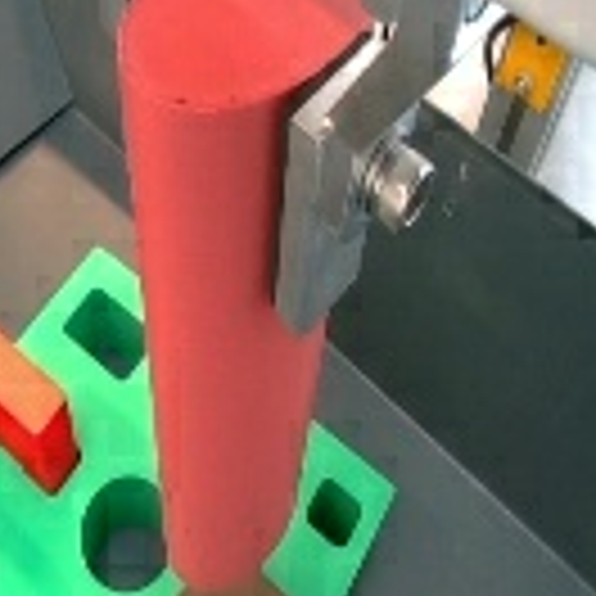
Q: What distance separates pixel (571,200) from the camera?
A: Approximately 19.4 inches.
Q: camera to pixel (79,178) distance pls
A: Approximately 22.1 inches.
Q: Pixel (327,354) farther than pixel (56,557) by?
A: Approximately 5.9 inches.
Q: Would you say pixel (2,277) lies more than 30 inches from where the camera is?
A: No.
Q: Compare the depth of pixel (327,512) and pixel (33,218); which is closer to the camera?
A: Pixel (327,512).
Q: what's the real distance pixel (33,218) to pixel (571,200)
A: Approximately 15.3 inches.
